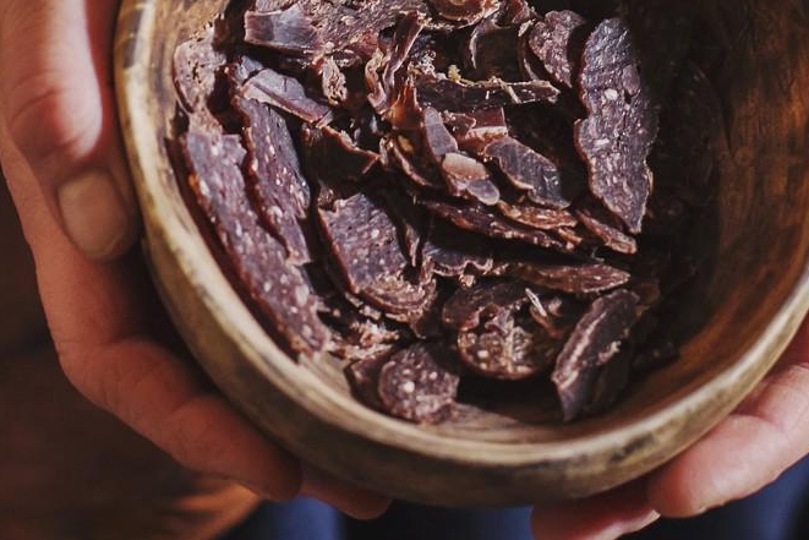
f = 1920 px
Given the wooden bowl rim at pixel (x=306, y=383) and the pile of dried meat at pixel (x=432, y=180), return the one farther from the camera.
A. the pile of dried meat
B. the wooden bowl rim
A
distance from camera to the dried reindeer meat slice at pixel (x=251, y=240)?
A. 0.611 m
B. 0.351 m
B
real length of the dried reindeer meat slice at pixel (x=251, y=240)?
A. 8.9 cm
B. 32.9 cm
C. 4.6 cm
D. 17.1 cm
C
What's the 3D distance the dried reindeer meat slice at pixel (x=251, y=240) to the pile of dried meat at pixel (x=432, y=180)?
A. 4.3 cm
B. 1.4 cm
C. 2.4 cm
A
